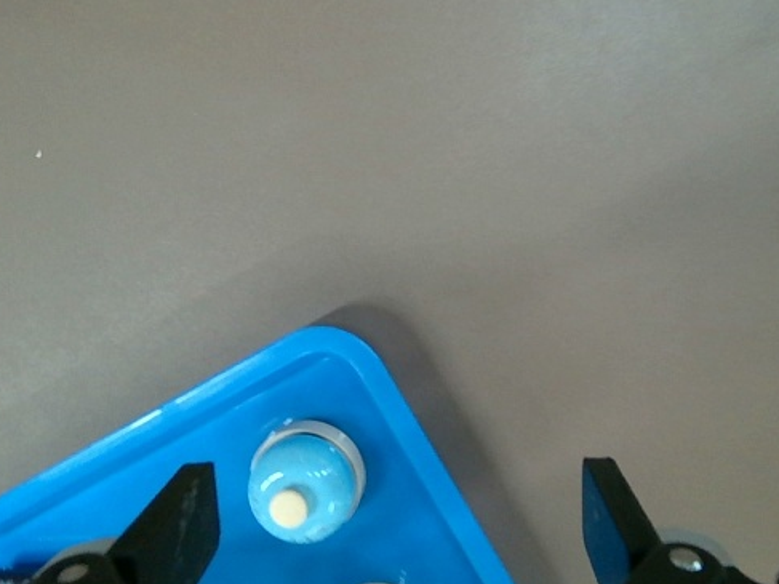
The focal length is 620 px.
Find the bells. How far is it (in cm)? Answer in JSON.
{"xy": [306, 484], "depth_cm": 32.3}
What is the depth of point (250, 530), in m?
0.369
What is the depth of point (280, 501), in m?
0.319
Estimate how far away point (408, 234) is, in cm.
34.3
